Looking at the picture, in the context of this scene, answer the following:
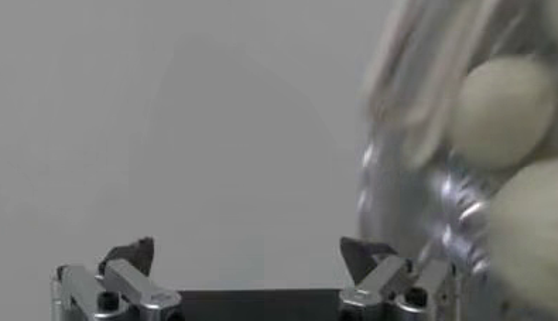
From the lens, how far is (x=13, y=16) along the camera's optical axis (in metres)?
0.512

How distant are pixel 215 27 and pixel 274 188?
20.7 centimetres

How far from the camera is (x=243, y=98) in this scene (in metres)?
0.568

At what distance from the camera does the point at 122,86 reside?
547mm

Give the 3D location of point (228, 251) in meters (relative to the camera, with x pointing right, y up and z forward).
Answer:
(-0.064, -0.111, 0.576)

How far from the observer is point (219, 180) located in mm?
572

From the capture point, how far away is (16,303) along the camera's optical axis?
1.819 feet

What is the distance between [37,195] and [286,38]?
0.363 metres

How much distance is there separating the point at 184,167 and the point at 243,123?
9.1 cm

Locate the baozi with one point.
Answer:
[551, 234]

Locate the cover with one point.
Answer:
(403, 198)

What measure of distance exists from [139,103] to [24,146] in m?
0.152

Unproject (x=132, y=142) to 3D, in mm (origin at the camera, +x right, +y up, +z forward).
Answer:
(-182, 22, 558)

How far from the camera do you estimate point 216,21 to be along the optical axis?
54.5cm

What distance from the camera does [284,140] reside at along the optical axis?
1.890ft

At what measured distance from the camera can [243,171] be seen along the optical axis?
0.574m
